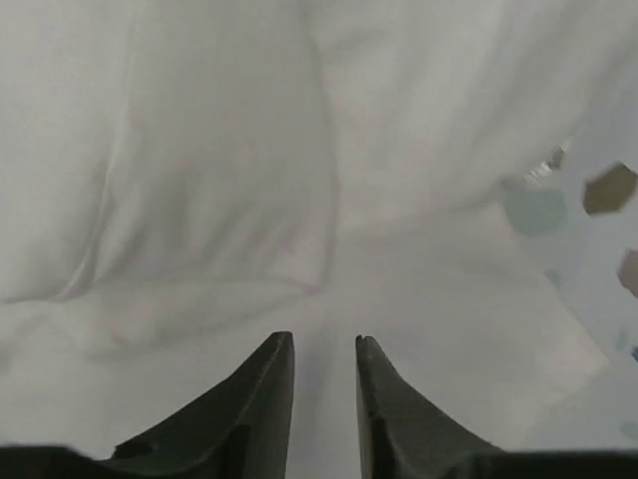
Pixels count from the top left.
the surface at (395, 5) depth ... 18.0 cm
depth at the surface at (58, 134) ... 19.2 cm
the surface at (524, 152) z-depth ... 18.0 cm
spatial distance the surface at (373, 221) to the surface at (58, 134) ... 11.8 cm
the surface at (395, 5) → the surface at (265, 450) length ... 15.0 cm
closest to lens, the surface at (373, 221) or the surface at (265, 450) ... the surface at (265, 450)
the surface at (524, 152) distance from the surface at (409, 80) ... 4.8 cm
